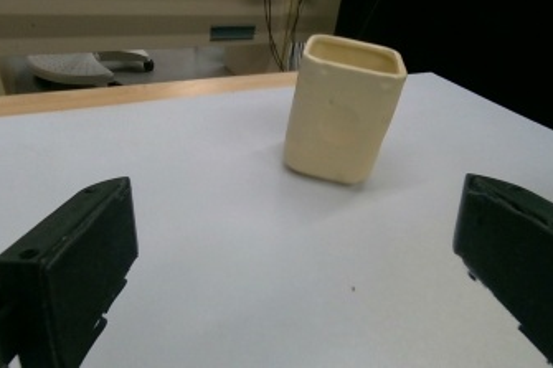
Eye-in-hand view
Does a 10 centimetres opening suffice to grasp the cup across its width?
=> Yes.
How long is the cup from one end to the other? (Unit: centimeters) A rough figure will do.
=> 13 centimetres.
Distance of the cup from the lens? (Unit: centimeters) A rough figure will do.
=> 27 centimetres.
